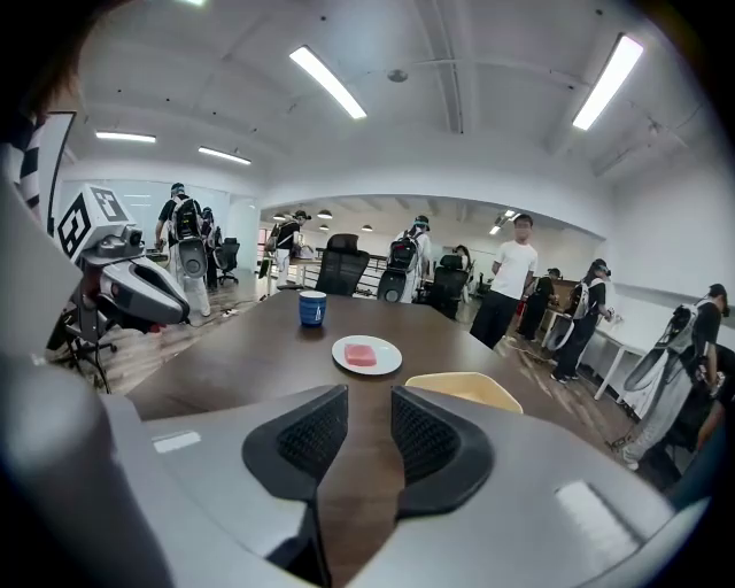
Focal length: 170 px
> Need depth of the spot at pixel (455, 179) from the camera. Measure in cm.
Approximately 234.2 centimeters.
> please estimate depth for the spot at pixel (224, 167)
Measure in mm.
That's 3086 millimeters.
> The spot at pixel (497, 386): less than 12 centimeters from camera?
No
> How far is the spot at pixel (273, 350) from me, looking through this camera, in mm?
Roughly 342 millimeters from the viewpoint.
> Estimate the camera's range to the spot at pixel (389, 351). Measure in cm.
About 39.5 centimeters from the camera.
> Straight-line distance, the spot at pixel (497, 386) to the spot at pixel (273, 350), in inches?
17.2 inches or so.
